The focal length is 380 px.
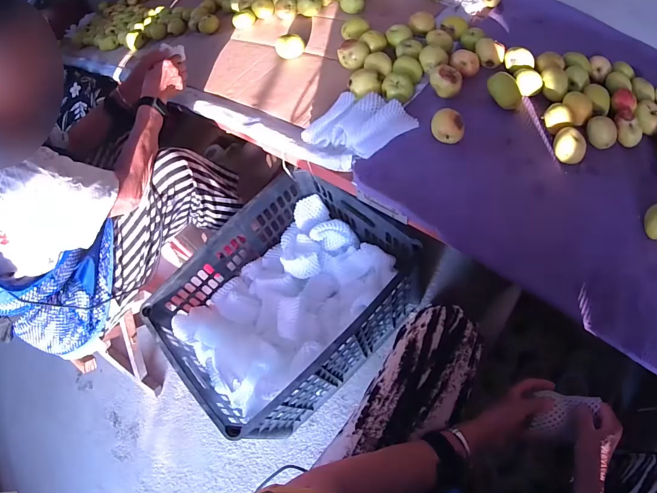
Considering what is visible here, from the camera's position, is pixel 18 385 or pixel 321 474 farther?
pixel 18 385

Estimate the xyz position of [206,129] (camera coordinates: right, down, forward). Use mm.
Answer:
(-393, -376, 1122)

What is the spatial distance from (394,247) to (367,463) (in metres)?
0.48

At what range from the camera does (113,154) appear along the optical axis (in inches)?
30.85

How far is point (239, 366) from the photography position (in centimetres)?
68.5

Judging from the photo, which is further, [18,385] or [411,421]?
[18,385]

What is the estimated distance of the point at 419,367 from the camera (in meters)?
0.41

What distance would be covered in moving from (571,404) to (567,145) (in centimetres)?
38.2

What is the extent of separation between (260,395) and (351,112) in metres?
0.52

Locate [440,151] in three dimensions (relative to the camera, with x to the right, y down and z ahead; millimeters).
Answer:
(183, -151, 573)

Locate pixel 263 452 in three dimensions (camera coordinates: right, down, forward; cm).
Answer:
(-14.8, 50.2, 80.3)

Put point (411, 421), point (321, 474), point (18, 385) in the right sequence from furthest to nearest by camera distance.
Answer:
point (18, 385) > point (411, 421) > point (321, 474)

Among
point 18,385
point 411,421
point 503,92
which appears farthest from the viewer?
point 18,385

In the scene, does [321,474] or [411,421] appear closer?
[321,474]

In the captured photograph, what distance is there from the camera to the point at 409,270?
2.334 ft

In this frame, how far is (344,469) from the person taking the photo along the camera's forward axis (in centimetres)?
32.5

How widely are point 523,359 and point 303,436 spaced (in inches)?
20.53

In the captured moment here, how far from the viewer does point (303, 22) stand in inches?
33.89

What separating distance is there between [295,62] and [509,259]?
0.62 metres

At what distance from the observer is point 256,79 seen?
0.78 m

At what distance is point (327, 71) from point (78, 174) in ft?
1.74

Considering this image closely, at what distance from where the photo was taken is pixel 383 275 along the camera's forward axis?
76.2cm

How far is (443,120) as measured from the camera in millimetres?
539
